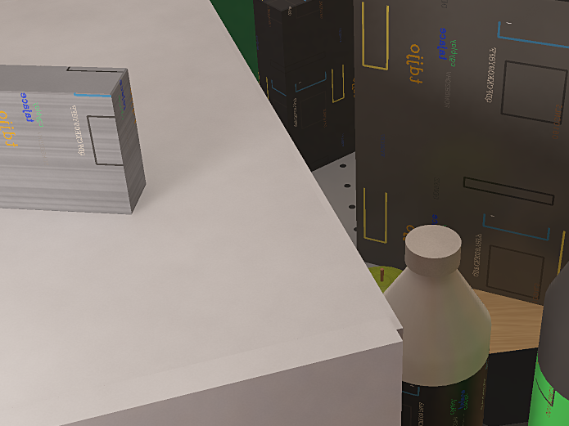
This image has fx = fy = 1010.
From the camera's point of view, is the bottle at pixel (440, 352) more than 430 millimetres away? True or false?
True.
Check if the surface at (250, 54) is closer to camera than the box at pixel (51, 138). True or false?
False.
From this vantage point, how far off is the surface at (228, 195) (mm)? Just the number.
547
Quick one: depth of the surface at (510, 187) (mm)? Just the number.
727
